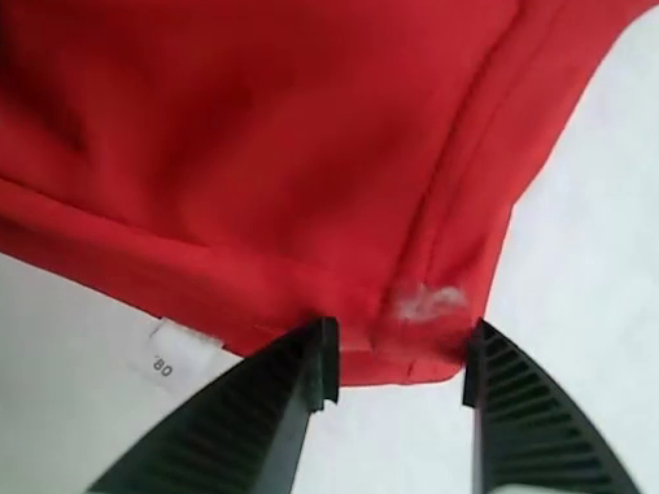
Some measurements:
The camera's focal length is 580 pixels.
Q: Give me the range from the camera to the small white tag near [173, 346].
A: 17 cm
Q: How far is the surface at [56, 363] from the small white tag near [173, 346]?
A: 4 cm
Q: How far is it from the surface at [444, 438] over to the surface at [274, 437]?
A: 10 cm
